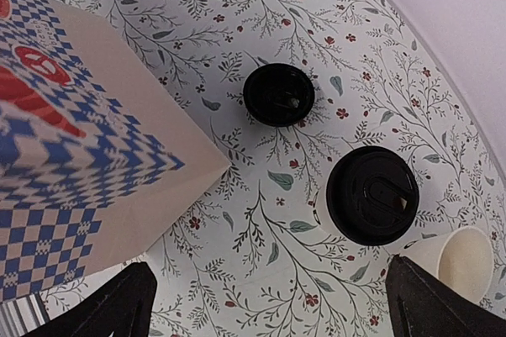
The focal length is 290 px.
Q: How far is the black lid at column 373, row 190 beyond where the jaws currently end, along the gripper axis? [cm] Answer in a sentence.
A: In the gripper's forward direction, the gap from the tips to the black lid at column 373, row 190 measures 11.9 cm.
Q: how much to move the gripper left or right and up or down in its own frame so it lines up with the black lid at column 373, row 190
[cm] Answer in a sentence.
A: The alignment correction needed for the black lid at column 373, row 190 in the end effector's frame is 8.9 cm to the right and 5.0 cm down.
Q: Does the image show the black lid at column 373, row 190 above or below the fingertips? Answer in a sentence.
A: In the image, the black lid at column 373, row 190 is above the fingertips.
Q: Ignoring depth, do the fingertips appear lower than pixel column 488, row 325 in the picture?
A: No.
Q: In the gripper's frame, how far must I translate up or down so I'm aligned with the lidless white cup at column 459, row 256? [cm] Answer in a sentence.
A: The gripper's vertical error to the lidless white cup at column 459, row 256, expressed in its own frame, is 13.6 cm down.
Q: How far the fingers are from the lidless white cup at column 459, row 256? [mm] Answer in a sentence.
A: The lidless white cup at column 459, row 256 lies roughly 267 mm from the fingertips.
